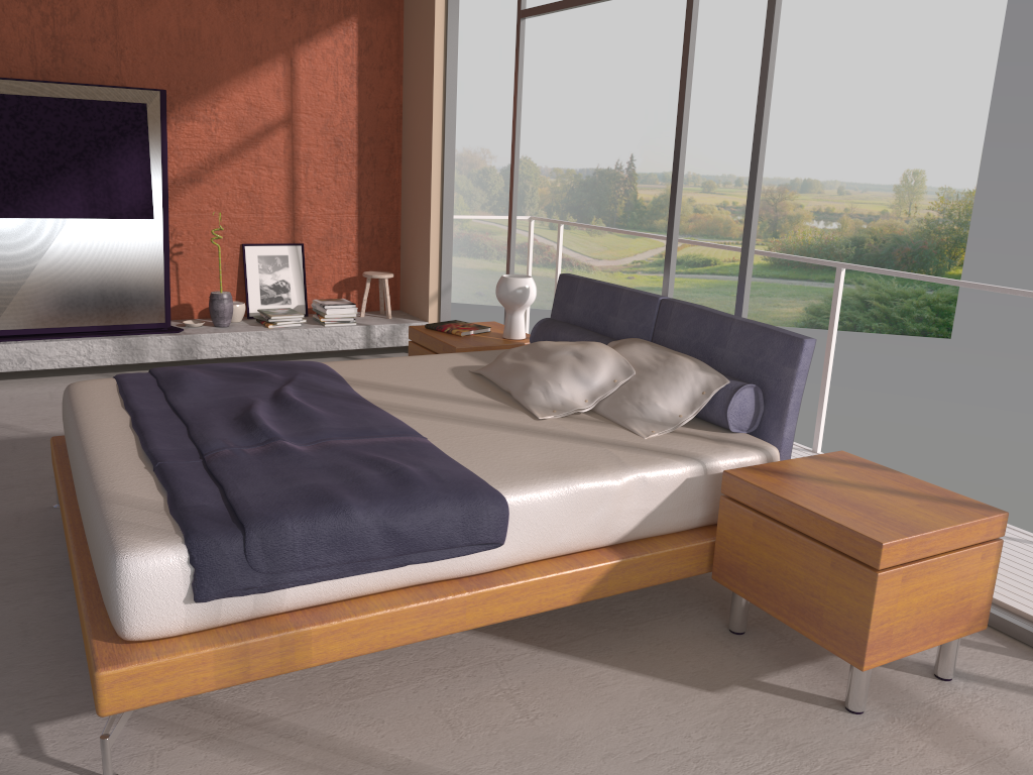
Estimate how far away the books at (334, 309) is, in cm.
671.3
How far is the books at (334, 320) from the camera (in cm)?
673.8
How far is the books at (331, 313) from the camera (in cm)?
672.1
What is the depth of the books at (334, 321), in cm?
673.8
